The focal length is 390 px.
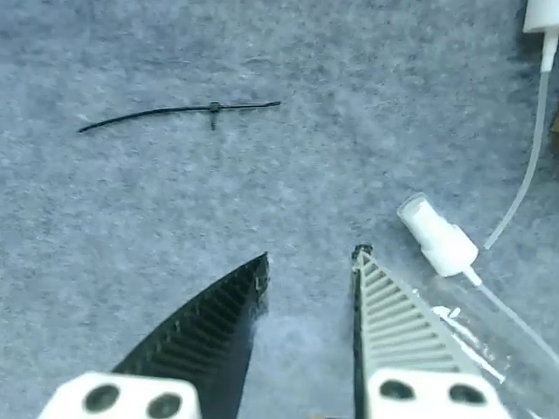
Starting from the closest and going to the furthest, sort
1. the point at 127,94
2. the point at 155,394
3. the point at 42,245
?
the point at 155,394 < the point at 127,94 < the point at 42,245

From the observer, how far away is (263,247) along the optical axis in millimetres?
227

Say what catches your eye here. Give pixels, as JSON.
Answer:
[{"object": "black zip tie", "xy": [184, 110]}]

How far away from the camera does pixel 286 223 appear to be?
0.725 ft

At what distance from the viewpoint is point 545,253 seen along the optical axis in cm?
21.3

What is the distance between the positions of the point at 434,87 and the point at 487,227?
0.080m

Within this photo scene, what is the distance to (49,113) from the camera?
213 mm

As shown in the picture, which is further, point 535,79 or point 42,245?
point 42,245

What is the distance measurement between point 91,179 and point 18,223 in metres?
0.057

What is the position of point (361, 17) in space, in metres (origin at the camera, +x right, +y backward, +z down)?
(0.038, -0.184, -0.089)

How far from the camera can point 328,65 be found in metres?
0.192

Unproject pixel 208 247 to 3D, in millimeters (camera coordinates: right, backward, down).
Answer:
(-41, -230, 22)

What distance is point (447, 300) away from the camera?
22.7 cm

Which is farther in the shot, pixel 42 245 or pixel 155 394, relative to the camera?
pixel 42 245

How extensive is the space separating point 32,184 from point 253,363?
17.1cm

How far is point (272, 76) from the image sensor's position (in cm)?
19.6

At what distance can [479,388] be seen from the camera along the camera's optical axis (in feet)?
0.242

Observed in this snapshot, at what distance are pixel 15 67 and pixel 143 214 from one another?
0.100 metres
